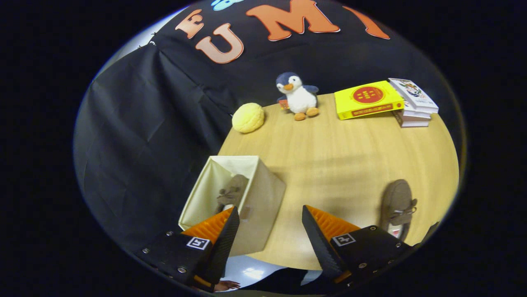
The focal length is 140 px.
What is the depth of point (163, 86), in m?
0.626
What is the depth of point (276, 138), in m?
0.540
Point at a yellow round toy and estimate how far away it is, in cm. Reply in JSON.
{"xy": [248, 116], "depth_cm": 57.3}
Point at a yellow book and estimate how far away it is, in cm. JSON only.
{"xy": [370, 98], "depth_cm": 33.1}
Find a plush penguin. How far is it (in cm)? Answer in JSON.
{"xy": [301, 96], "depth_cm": 46.9}
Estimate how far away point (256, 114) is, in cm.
57.7
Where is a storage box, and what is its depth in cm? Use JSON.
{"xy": [258, 206], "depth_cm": 26.4}
